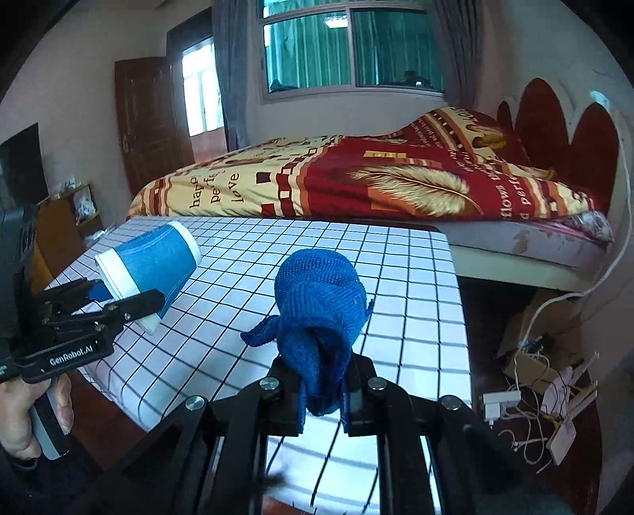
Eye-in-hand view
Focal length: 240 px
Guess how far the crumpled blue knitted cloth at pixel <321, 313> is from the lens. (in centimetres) 7.3 cm
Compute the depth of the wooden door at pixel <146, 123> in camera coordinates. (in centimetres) 168.1 cm
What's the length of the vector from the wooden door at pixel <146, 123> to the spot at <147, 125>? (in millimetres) 24 mm
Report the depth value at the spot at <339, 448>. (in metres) 0.178 m
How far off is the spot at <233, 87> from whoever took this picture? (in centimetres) 160.5 cm
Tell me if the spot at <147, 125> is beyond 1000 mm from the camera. yes
